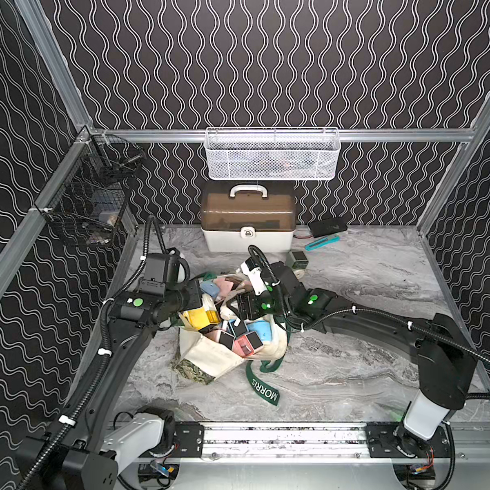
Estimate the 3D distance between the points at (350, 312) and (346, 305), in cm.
3.0
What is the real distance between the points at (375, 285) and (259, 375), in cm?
50.2
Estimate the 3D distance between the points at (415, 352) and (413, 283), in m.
0.67
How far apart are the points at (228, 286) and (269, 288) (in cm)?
30.2
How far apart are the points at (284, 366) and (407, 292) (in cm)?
49.8
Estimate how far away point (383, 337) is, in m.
0.51
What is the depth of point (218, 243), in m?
1.10
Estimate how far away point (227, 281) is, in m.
0.92
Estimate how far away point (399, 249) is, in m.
1.17
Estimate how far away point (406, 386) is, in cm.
84.4
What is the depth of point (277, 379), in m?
0.85
